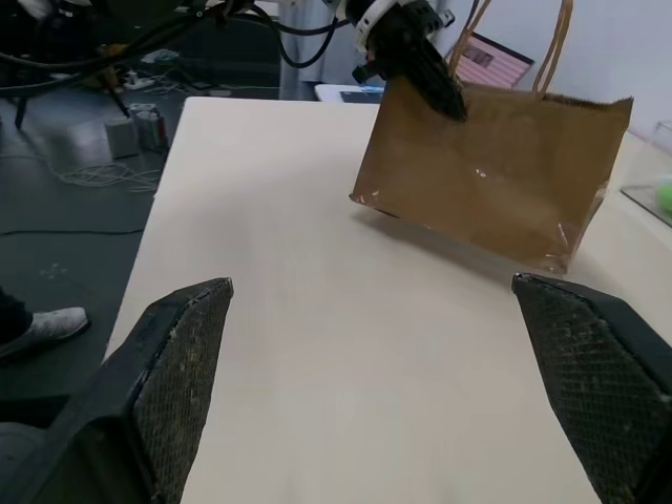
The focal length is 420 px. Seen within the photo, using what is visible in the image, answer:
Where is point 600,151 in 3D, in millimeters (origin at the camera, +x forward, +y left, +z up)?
(298, -197, 73)

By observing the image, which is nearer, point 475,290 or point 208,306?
point 208,306

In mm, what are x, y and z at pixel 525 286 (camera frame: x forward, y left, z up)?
(94, -44, -8)

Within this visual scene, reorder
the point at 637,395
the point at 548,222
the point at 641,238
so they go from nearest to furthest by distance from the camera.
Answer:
the point at 637,395, the point at 548,222, the point at 641,238

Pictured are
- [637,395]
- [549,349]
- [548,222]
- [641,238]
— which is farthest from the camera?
[641,238]

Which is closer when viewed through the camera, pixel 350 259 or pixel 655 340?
pixel 655 340

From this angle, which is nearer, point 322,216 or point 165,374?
point 165,374

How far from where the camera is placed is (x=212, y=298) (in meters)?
0.087

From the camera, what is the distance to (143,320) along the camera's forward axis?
7.2cm

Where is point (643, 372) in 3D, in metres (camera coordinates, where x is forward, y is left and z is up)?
(0.061, -0.047, -0.018)

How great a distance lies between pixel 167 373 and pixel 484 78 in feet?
3.004

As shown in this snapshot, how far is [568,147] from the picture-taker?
30.7 cm

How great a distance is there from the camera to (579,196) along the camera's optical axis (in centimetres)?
30.6

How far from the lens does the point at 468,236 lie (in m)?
0.346

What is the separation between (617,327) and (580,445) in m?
0.024

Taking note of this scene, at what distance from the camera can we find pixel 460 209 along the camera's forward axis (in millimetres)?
348

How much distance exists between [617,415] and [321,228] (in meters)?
0.329

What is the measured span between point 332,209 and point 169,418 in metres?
0.355

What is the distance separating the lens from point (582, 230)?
12.12 inches

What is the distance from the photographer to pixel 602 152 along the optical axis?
297 mm

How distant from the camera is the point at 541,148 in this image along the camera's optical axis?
0.316 meters

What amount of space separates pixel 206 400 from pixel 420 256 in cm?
30.5
